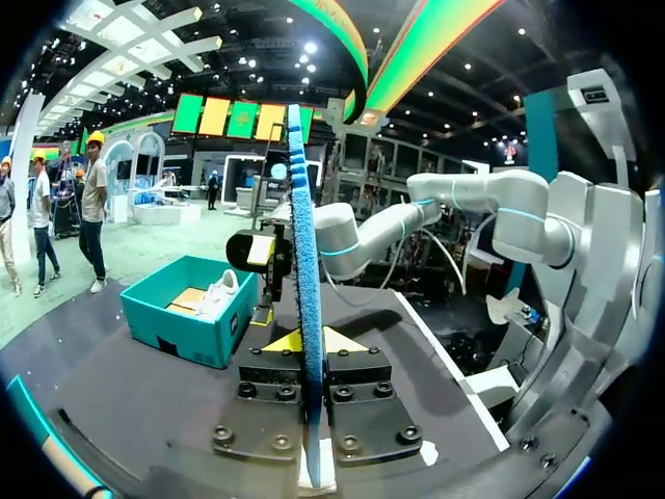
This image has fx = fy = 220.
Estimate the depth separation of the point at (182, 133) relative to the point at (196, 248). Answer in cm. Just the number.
148
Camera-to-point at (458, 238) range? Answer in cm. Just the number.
240
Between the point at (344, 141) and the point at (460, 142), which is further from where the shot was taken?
point at (460, 142)
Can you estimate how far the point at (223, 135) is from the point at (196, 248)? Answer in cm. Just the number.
416
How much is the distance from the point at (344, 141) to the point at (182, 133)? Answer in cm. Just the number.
571
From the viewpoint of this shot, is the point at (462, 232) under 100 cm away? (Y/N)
N.
